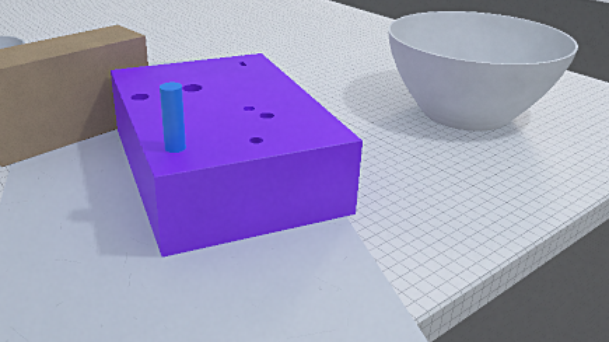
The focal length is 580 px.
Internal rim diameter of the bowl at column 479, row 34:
0.169 metres
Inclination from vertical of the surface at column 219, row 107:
90 deg
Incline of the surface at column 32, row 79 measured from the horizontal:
90 deg
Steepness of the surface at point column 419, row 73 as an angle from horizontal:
68 deg
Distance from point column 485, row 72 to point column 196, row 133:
0.254 metres
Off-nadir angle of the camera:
60 deg
